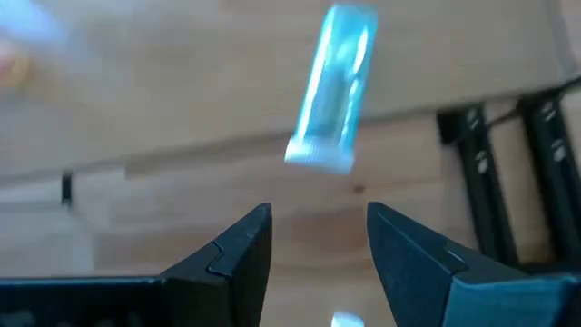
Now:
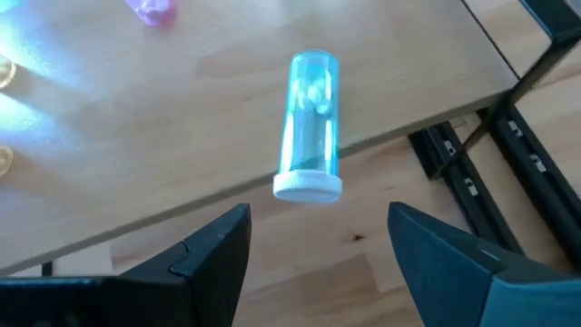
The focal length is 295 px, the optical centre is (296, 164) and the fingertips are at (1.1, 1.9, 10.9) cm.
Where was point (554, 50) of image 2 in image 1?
out of view
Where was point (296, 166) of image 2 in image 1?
[312, 132]
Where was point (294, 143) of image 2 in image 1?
[314, 107]
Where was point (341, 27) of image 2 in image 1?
out of view
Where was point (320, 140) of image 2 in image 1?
[341, 108]
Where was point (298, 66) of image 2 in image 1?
[333, 19]
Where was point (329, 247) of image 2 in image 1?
[330, 194]
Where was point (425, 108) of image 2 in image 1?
[457, 90]
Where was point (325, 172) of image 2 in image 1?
[339, 146]
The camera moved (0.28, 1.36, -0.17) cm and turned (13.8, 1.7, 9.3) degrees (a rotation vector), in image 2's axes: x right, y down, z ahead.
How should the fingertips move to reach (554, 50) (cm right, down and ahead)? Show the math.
In image 1: out of view, so can't triangulate
Estimated depth ~ 10.1 cm
Right of the camera = (x - centre x) * depth / focal length = (554 - 296) * 10.1 / 295 = 8.8 cm
Down from the camera = (y - centre y) * depth / focal length = (50 - 164) * 10.1 / 295 = -3.9 cm
From the fingertips = (right, down, depth) - fingertips = (8.8, -3.9, 10.1) - (1.1, 1.9, 10.9) = (7.7, -5.8, -0.8) cm
Between the fingers? no
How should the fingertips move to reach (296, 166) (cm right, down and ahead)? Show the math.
In image 1: (312, 132)
Lens distortion: small
Corrected for the turn = (312, 132) rotated by (-13.8, -1.7, -9.3) degrees = (304, 202)
Parallax in y = 202 - 166 = 36 px
Pixels from centre = 202 - 164 = 38 px
Depth = (focal length * move down - pixels from centre * move ahead) / parallax = (295 * 1.36 - 38 * (-0.17)) / 36 = (401.2 - (-6.46)) / 36 = 407.66 / 36 = 11.3 cm
Right of the camera = (x - centre x) * depth / focal length = (296 - 296) * 11.3 / 295 = 0.0 cm
Down from the camera = (y - centre y) * depth / focal length = (166 - 164) * 11.3 / 295 = 0.1 cm
From the fingertips = (right, down, depth) - fingertips = (0.0, 0.1, 11.3) - (1.1, 1.9, 10.9) = (-1.1, -1.8, 0.4) cm
Between the fingers? maybe
